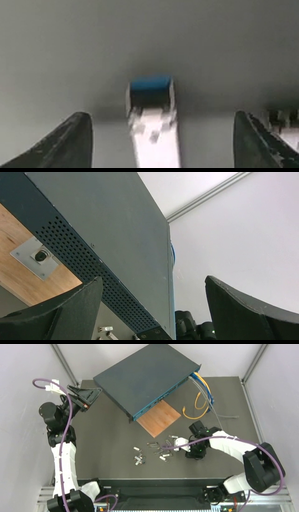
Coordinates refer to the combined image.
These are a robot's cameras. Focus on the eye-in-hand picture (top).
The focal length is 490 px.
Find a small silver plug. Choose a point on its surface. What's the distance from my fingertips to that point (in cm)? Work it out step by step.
Where the fingertips would meet: pixel (161, 122), depth ≈ 14.9 cm
Small silver plug: pixel (156, 157), depth ≈ 16.1 cm
Forward = object depth − fingertip depth = 16.1 − 14.9 = 1.2 cm
Right of the fingertips ≈ -0.2 cm
Down from the fingertips ≈ 1.3 cm
Distance = √(forward² + right² + down²) = √(1.2² + (-0.2)² + 1.3²) = 1.8 cm
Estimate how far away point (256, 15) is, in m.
0.135
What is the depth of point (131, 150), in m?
0.163
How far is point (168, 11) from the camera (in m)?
0.134
